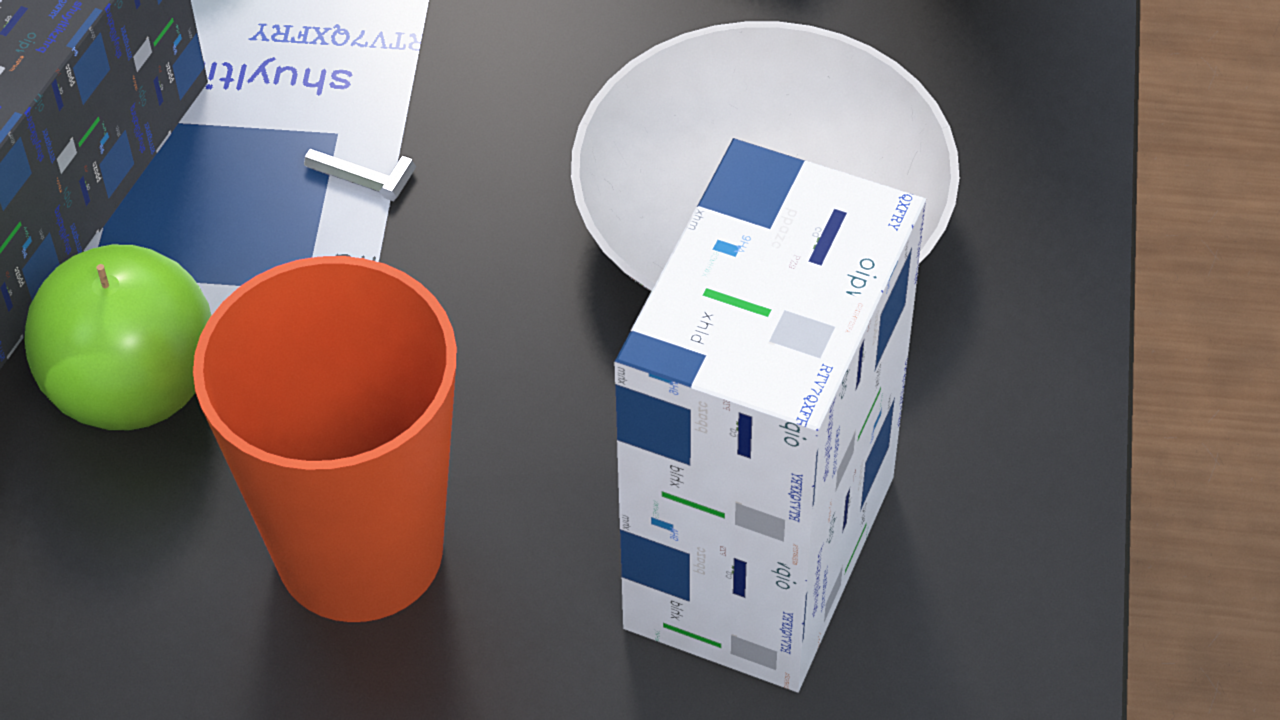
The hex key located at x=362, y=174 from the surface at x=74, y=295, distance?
It's about 13.9 cm.
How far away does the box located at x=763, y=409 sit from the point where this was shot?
Around 76.2 cm.
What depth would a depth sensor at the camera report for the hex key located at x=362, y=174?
About 100.5 cm.
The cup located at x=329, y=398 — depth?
It's 89.6 cm away.
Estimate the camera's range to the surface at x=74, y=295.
90.9 cm from the camera.
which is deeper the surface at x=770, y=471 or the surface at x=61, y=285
The surface at x=61, y=285 is the farther one.
